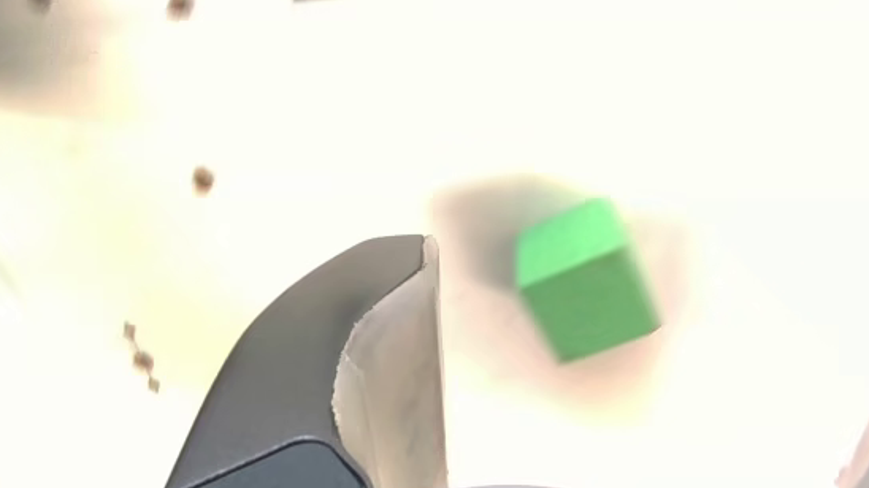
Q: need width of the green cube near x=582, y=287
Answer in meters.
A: 0.040m
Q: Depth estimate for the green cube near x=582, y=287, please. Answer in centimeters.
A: 21.8cm
